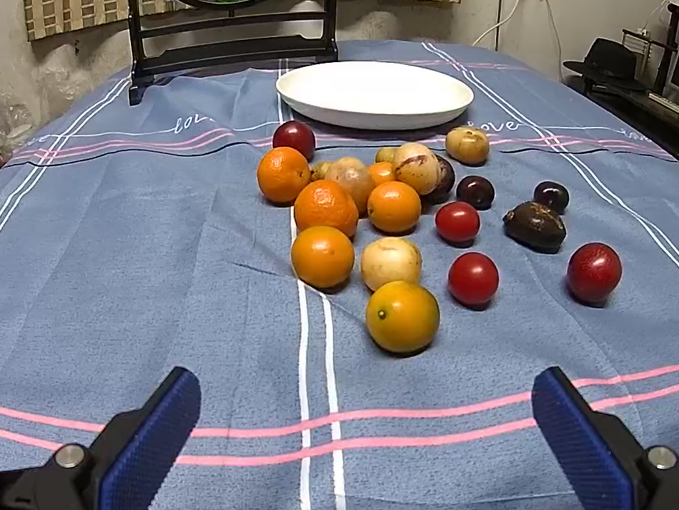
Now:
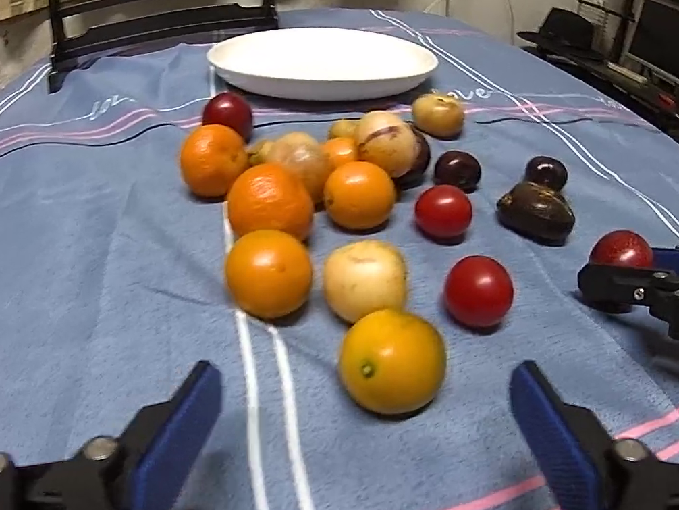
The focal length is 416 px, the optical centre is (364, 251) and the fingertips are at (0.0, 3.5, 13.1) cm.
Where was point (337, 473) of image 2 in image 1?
[354, 381]
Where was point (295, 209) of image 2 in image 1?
[344, 213]
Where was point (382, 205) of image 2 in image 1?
[410, 214]
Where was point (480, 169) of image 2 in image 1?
[493, 191]
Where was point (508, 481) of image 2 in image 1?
[471, 400]
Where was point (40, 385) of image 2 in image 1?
[143, 325]
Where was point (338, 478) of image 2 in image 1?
[354, 383]
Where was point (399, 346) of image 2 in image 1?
[404, 302]
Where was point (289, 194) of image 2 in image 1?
[340, 203]
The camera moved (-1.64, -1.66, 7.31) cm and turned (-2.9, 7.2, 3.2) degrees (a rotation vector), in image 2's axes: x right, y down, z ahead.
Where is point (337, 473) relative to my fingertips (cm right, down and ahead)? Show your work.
Same point in image 1: (354, 381)
Lens distortion: too large to triangulate
Depth by eye ≈ 11.5 cm
Right of the camera ≈ -0.8 cm
Down from the camera ≈ 6.9 cm
From the fingertips = (right, down, depth) − fingertips = (-0.8, 6.9, 11.5) − (0.0, 3.5, 13.1) = (-0.8, 3.4, -1.6) cm
Between the fingers? no
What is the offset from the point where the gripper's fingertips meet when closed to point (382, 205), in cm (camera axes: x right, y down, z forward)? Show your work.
Same point in image 1: (410, 214)
Lens distortion: small
With the camera's turn undone = (410, 214) rotated by (2.9, -7.2, -3.2) degrees = (355, 192)
Shift in x = 355 − 382 = -27 px
Pixels from centre = 355 − 364 = -9 px
Depth = (focal length × move right − pixels from centre × move ahead) / shift = (416 × (-1.64) − (-9) × 7.31) / (-27) = (-682.24 − (-65.79)) / (-27) = -616.45 / (-27) = 22.8 cm
Right of the camera = (x − centre x) × depth / focal length = (382 − 364) × 22.8 / 416 = 1.0 cm
Down from the camera = (y − centre y) × depth / focal length = (205 − 251) × 22.8 / 416 = -2.5 cm
From the fingertips = (right, down, depth) − fingertips = (1.0, -2.5, 22.8) − (0.0, 3.5, 13.1) = (1.0, -6.0, 9.7) cm
Between the fingers? no
